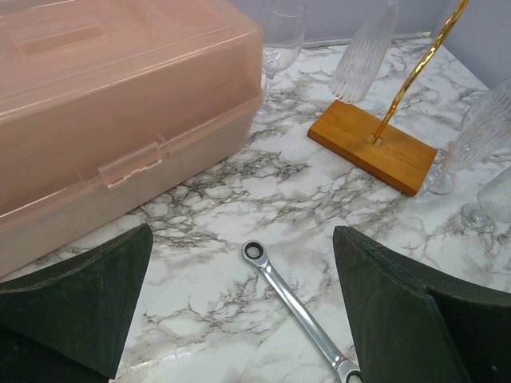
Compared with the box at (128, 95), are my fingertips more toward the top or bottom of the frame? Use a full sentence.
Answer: The fingertips are nearer the bottom of the frame than the box at (128, 95).
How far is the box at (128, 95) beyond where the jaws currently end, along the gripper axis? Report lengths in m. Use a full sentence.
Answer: To be level with the box, the gripper must still advance 0.188 metres.
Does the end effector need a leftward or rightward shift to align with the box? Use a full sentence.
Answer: To reach the box, the hand has to go left.
